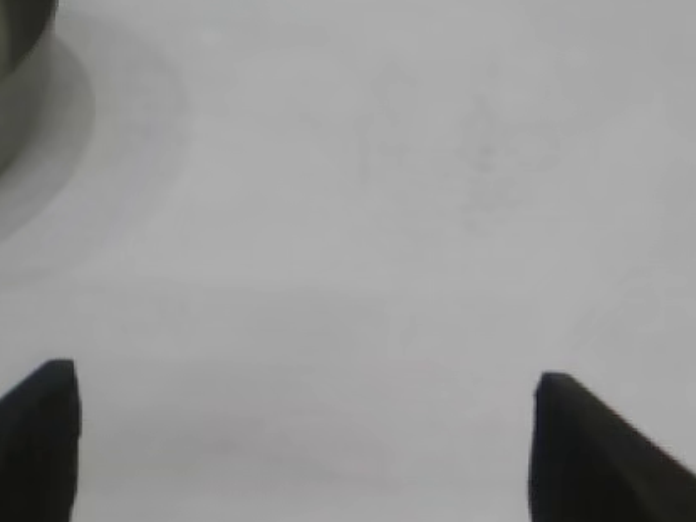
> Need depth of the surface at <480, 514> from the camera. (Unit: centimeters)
34.7
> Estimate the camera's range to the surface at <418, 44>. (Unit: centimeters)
52.4
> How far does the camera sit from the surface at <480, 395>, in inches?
14.9
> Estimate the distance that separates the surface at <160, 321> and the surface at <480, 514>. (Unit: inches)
6.4
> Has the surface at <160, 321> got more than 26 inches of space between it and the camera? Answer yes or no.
No.
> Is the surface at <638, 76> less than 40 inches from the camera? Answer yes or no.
Yes.
